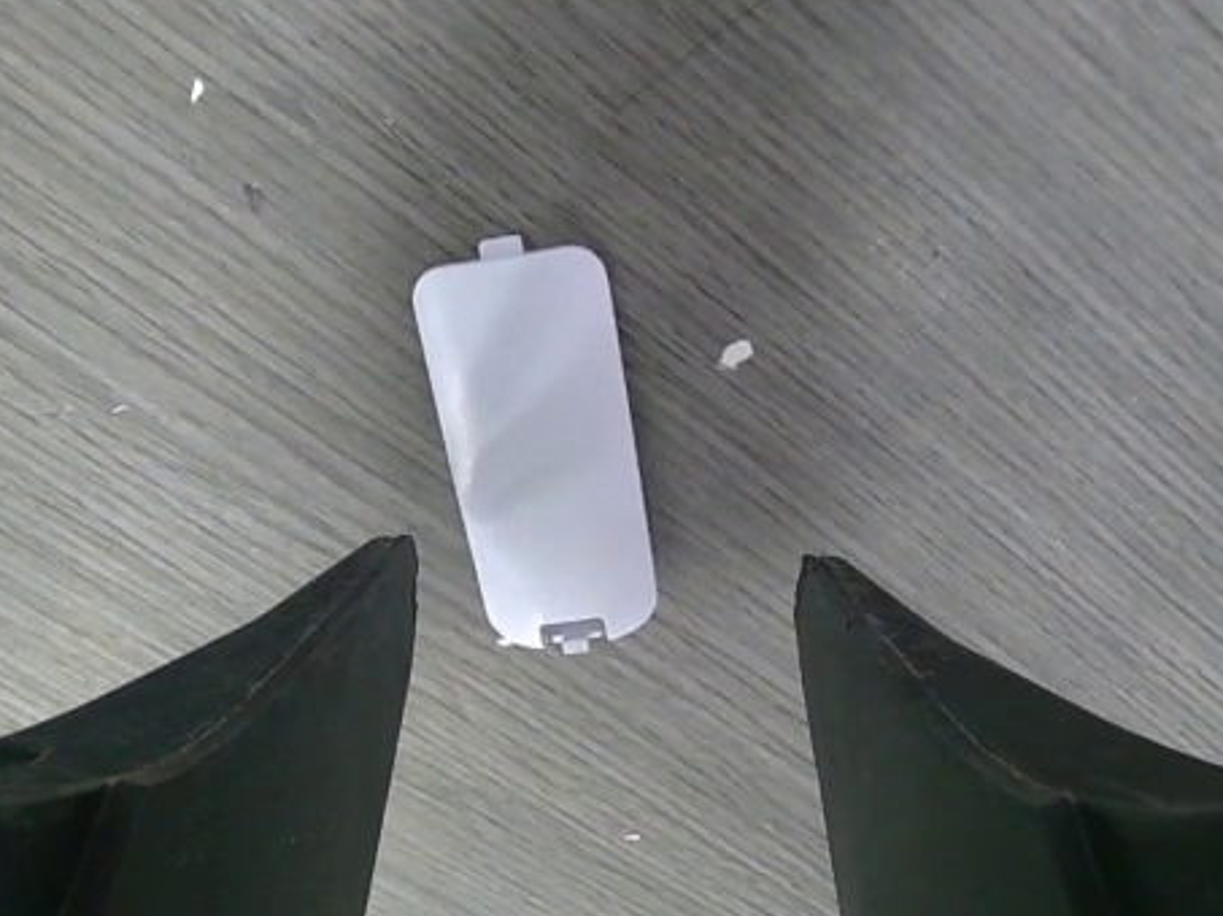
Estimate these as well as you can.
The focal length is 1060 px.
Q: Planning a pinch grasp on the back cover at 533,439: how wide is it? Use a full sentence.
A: The true width of the back cover at 533,439 is 2.8 centimetres.
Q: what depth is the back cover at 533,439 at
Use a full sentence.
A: The image puts the back cover at 533,439 at a depth of 15.5 centimetres.
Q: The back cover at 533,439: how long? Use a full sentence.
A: Judging from the image, the back cover at 533,439 is about 6.4 centimetres long.
